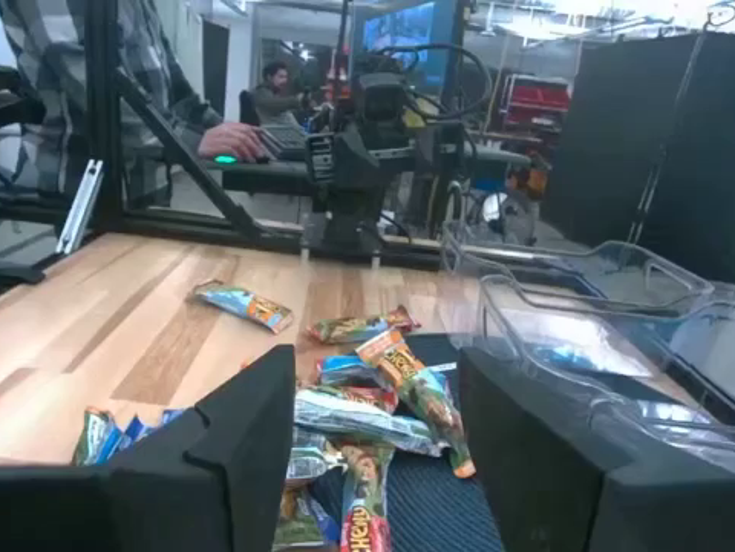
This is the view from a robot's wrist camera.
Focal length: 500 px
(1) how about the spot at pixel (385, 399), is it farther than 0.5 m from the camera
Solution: no
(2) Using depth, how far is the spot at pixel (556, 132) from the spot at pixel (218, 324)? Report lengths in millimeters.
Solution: 4727 mm
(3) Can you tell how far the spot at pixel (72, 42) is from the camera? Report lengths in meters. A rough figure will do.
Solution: 0.69 m
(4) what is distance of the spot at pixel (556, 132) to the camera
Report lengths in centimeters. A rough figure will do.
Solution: 465 cm
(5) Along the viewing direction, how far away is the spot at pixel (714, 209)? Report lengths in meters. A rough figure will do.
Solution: 3.68 m
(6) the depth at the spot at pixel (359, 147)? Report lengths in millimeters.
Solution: 554 mm
